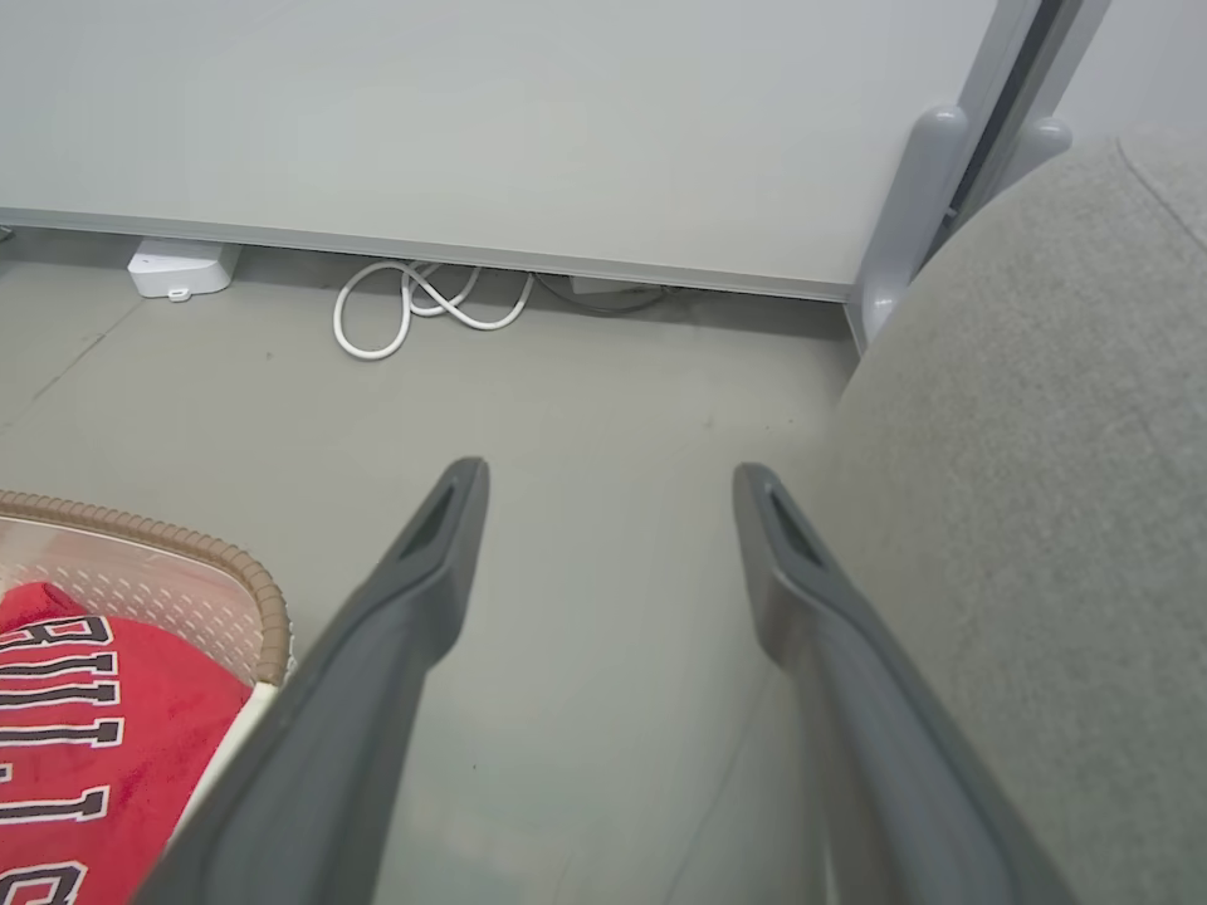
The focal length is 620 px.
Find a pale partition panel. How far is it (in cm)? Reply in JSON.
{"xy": [444, 115], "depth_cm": 50.0}
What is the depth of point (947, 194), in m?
0.504
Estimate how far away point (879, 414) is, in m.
0.262
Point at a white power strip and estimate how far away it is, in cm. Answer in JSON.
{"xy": [181, 267], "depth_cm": 63.6}
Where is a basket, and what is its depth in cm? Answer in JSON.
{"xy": [230, 567], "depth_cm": 27.7}
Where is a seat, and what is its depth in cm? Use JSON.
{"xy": [1135, 441], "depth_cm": 13.6}
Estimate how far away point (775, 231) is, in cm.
54.7
